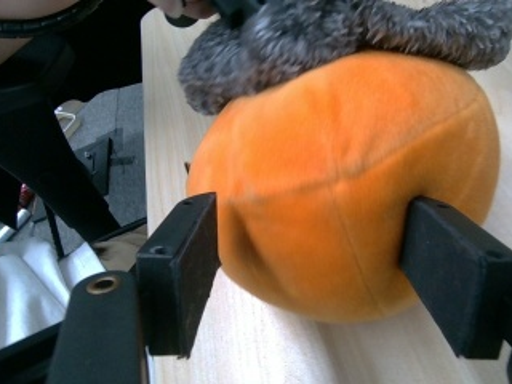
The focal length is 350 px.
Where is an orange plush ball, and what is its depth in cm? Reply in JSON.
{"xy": [367, 136], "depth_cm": 10.3}
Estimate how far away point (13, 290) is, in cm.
26.9
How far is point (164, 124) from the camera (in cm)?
29.6
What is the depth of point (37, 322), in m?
0.253
